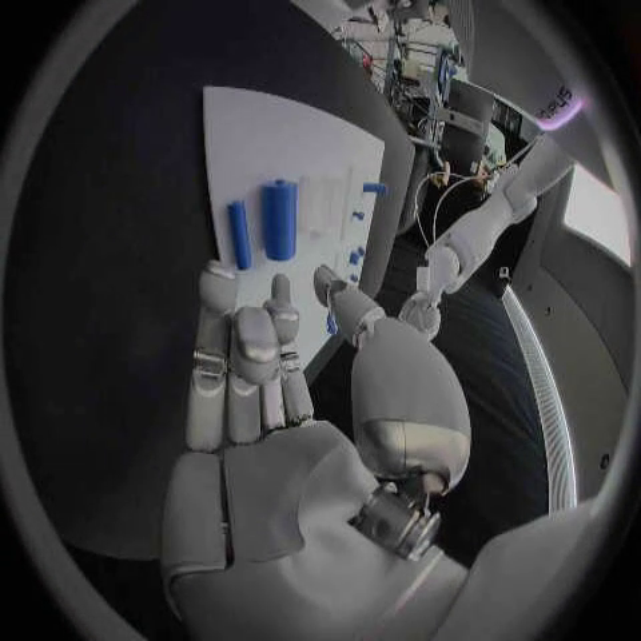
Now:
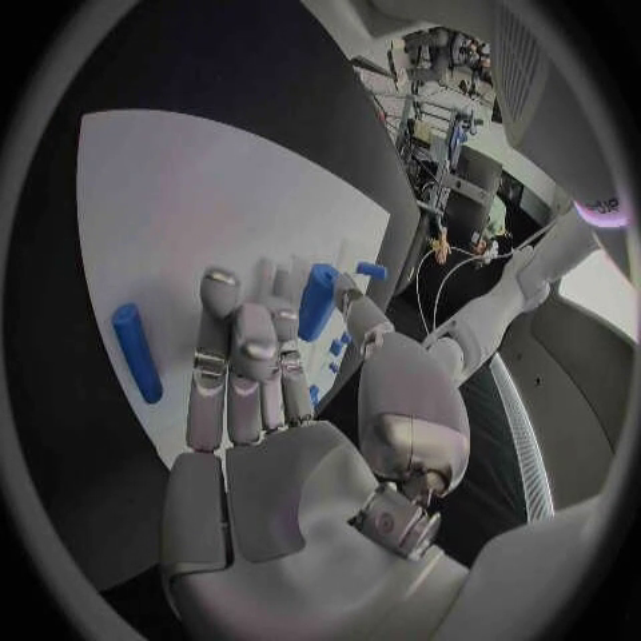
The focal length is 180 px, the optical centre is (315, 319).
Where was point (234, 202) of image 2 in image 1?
[287, 137]
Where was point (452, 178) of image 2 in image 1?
[444, 111]
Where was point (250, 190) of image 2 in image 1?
[294, 130]
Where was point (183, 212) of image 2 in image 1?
[262, 142]
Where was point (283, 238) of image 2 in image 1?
[313, 161]
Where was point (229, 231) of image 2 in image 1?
[285, 155]
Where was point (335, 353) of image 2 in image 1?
[355, 262]
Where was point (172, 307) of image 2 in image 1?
[254, 200]
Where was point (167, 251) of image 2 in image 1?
[253, 164]
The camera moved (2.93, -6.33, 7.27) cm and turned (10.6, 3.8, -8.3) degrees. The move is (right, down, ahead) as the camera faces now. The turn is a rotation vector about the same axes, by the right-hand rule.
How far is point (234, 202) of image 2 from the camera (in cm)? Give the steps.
Match in image 1: (287, 137)
Lens distortion: too large to triangulate
Depth ≈ 9.2 cm
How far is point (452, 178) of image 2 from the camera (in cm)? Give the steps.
Match in image 1: (444, 111)
Lens distortion: too large to triangulate
Depth ≈ 86.0 cm
